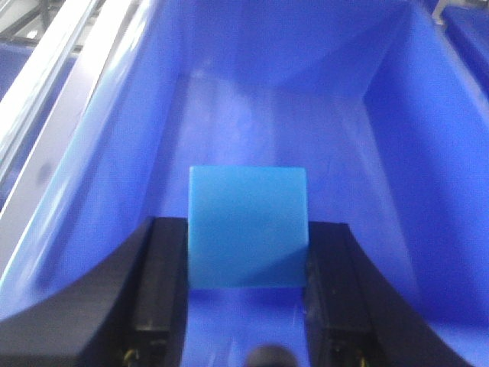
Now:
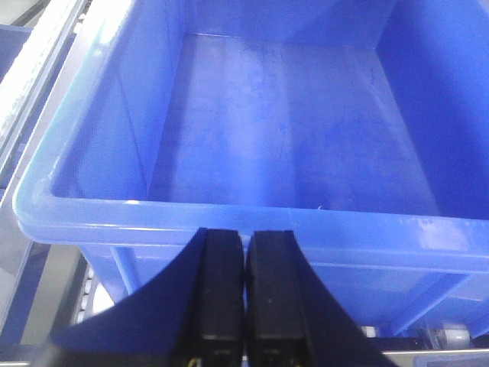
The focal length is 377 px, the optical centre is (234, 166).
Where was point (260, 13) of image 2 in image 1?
[253, 61]
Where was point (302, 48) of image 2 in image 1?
[291, 95]
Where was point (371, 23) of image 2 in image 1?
[359, 75]
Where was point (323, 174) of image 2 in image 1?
hidden
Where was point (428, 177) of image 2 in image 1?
[406, 238]
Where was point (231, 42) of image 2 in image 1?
[223, 86]
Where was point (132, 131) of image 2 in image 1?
[118, 193]
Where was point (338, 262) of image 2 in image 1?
out of view
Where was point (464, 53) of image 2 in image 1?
[444, 124]
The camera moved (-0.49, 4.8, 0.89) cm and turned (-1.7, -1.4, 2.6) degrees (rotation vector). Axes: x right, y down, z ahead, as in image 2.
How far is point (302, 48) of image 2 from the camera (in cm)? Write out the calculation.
Match in image 1: (291, 95)
Lens distortion: small
Corrected for the turn = (291, 95) rotated by (1.7, 1.4, -2.6) degrees = (297, 80)
Disparity in y = 80 - 48 = 32 px
Pixels from centre = 80 - 166 = -86 px
Depth = (focal length · move down - pixels from centre · move ahead) / disparity = (377 · 4.8 - (-86) · 0.89) / 32 = (1809.6 - (-76.54)) / 32 = 1886.14 / 32 = 58.9 cm
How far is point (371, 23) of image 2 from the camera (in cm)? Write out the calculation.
Match in image 1: (359, 75)
Lens distortion: small
Corrected for the turn = (359, 75) rotated by (1.7, 1.4, -2.6) degrees = (366, 56)
Disparity in y = 56 - 23 = 33 px
Pixels from centre = 56 - 166 = -110 px
Depth = (focal length · move down - pixels from centre · move ahead) / disparity = (377 · 4.8 - (-110) · 0.89) / 33 = (1809.6 - (-97.9)) / 33 = 1907.5 / 33 = 57.8 cm
